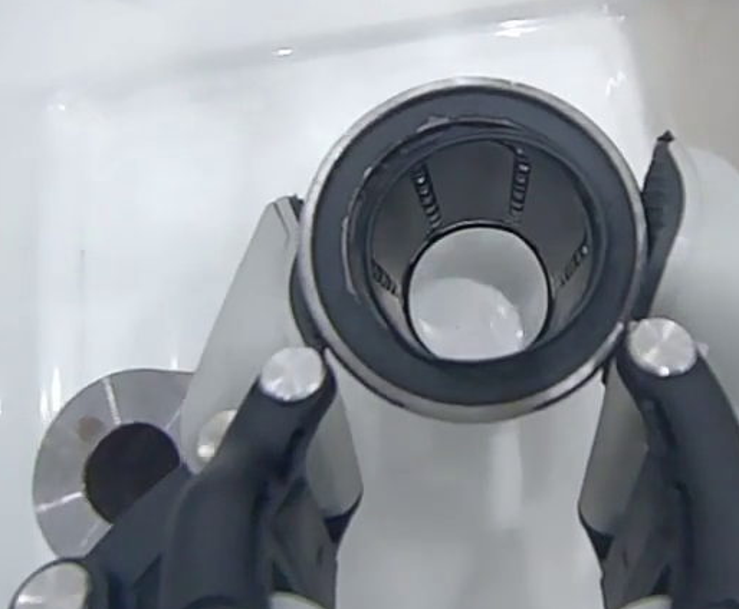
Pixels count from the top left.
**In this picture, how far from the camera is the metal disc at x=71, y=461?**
0.142 m

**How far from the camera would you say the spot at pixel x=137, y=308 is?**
0.199 m

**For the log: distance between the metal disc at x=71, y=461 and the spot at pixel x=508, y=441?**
0.095 m

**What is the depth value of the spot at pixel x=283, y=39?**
0.193 m

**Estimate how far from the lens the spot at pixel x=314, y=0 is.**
0.177 m

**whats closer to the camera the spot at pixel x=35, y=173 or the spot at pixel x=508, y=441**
The spot at pixel x=508, y=441

